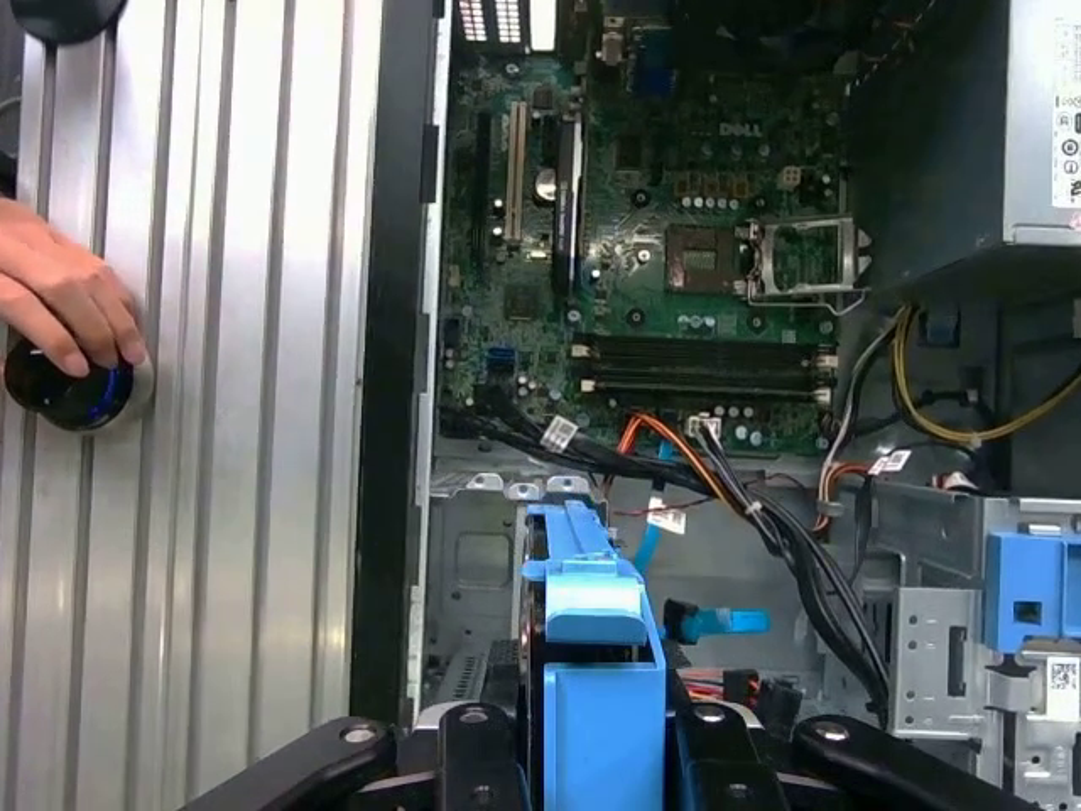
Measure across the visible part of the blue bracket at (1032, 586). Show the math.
Real span ≈ 3.9 cm
Edges: (1032, 536), (1032, 636)
Span in pixels = 636 - 536 = 100 px
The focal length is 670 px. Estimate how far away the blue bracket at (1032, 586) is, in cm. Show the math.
Depth = focal length × real span / span in pixels = 670 × 3.9 / 100 = 26.1 cm
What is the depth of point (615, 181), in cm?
41.8
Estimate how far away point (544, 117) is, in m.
0.41
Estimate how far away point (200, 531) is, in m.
0.43
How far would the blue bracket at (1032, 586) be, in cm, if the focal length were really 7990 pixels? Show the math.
Depth = focal length × real span / span in pixels = 7990 × 3.9 / 100 = 311.6 cm
